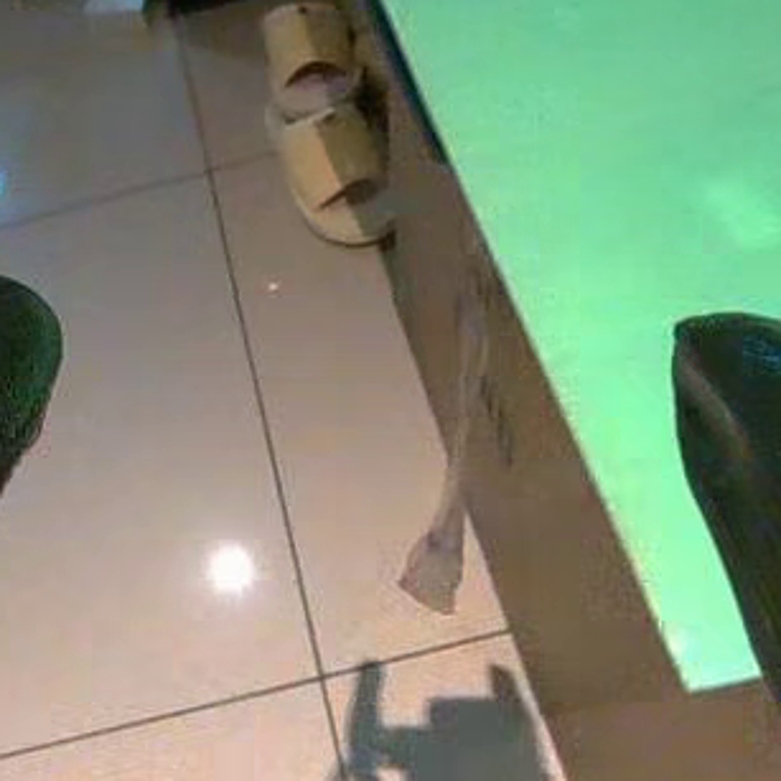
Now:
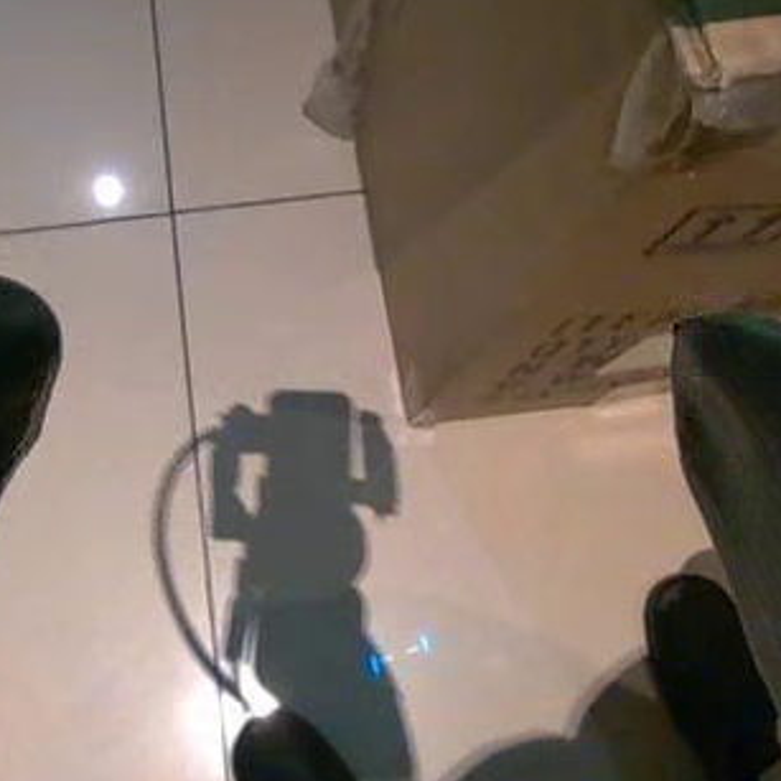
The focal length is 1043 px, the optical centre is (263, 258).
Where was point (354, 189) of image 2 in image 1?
[500, 628]
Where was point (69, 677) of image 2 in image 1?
out of view
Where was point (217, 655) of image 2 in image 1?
out of view
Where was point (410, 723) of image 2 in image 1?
out of view
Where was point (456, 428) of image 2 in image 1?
out of view
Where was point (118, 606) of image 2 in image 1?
out of view
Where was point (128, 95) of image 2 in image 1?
[255, 559]
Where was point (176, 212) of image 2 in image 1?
[315, 680]
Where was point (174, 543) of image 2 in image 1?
out of view
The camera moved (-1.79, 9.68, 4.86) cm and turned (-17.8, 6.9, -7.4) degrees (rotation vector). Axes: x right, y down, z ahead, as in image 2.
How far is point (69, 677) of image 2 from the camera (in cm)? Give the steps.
In image 1: out of view, so can't triangulate
Estimated depth ≈ 69.2 cm
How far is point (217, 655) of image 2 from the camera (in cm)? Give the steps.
In image 1: out of view, so can't triangulate
Estimated depth ≈ 69.9 cm
